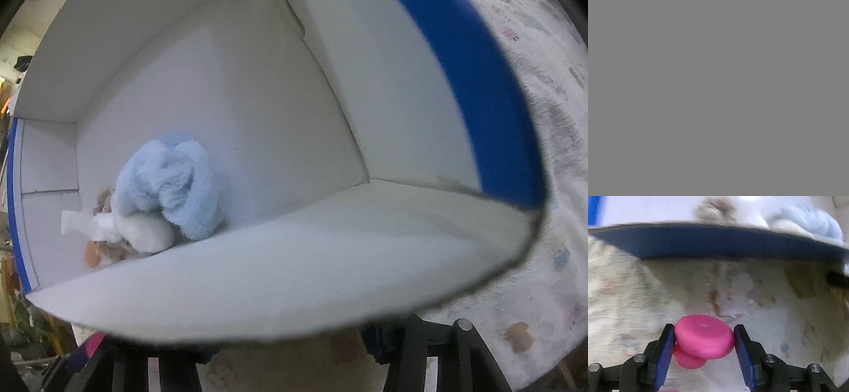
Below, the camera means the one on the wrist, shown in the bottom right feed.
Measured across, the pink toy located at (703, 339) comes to 1.6in.
